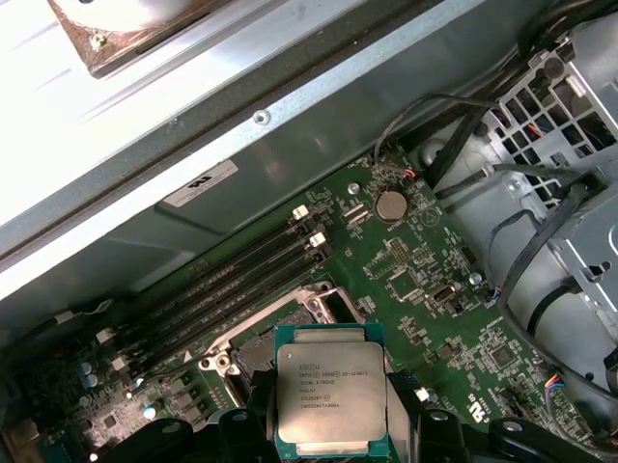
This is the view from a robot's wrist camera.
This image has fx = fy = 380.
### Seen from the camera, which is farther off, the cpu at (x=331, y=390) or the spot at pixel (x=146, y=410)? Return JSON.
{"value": "spot at pixel (x=146, y=410)"}

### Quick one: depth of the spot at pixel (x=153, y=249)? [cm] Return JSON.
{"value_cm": 19.5}

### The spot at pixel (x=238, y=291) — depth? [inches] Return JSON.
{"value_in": 10.0}

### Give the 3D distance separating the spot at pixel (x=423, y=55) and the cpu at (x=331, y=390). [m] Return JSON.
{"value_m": 0.138}

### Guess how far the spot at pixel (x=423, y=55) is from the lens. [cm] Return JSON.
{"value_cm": 15.5}

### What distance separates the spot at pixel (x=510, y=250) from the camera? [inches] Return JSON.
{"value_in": 10.5}

